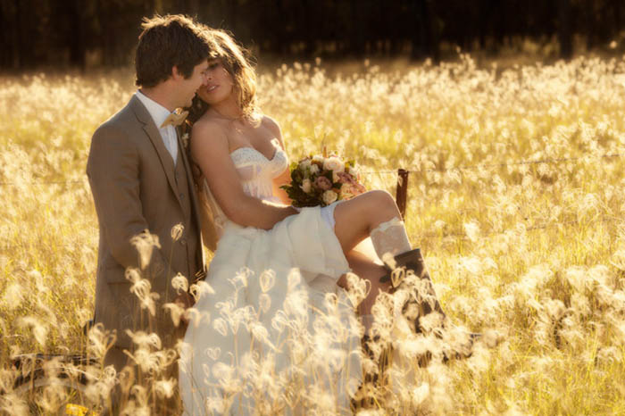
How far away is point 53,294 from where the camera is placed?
907cm

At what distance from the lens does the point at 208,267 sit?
24.3 feet

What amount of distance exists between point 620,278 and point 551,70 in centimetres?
1706

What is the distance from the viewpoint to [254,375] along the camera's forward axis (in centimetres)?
538

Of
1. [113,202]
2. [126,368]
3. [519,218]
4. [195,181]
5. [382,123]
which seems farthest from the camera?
[382,123]

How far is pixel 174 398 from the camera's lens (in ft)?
21.9

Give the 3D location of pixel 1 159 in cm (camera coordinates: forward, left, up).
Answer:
(1723, 373, 58)

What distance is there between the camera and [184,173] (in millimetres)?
7168

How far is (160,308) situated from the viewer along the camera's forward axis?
672 centimetres

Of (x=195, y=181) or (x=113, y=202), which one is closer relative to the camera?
(x=113, y=202)

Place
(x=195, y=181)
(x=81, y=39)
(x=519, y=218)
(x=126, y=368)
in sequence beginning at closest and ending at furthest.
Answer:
(x=126, y=368), (x=195, y=181), (x=519, y=218), (x=81, y=39)

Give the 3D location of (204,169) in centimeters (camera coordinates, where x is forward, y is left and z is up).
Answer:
(770, 58, 21)

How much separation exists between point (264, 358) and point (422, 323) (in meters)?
0.85

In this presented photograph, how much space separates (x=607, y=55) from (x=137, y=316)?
38.7m

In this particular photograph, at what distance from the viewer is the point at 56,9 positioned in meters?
79.1

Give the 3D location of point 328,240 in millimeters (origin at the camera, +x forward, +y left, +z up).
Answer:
(7289, -79, -165)

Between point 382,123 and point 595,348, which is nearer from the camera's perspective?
point 595,348

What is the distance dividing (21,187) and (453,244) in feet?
10.8

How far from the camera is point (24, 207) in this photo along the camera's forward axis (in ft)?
38.4

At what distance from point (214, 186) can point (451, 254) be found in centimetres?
344

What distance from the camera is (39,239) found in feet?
34.6

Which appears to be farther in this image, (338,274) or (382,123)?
(382,123)

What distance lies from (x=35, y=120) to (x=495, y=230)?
16.0 metres
